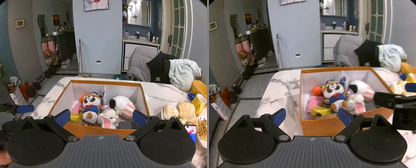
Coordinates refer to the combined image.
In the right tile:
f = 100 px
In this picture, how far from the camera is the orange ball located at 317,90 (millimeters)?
Roughly 375 millimeters.
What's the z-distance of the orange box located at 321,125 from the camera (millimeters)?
Its depth is about 199 millimeters.
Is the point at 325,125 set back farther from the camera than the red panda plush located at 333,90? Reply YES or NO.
NO
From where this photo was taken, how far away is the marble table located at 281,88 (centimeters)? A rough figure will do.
Approximately 46 centimeters.
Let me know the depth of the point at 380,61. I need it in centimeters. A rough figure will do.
It's roughly 63 centimeters from the lens.
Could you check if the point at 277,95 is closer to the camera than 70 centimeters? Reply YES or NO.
YES
